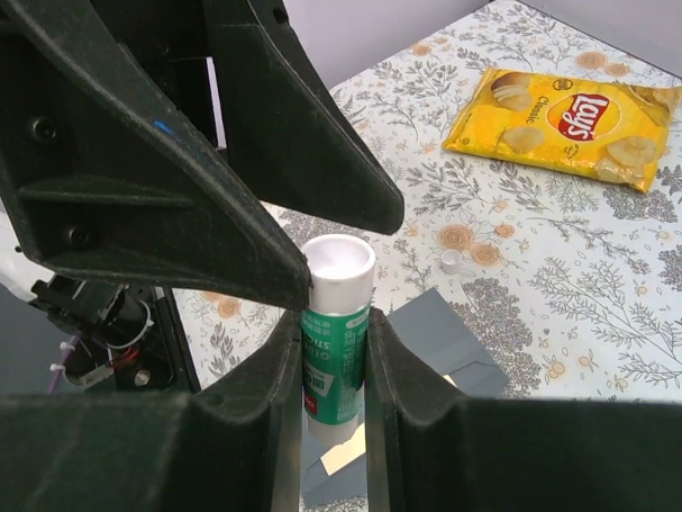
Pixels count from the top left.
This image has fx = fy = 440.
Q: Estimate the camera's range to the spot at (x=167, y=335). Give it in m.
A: 0.531 m
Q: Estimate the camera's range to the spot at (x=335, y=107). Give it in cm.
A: 14.4 cm
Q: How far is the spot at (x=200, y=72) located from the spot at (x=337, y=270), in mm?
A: 99 mm
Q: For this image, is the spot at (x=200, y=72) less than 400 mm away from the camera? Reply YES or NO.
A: YES
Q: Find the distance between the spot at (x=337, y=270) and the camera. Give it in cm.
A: 10.8 cm
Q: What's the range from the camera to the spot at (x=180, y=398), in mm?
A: 36 mm
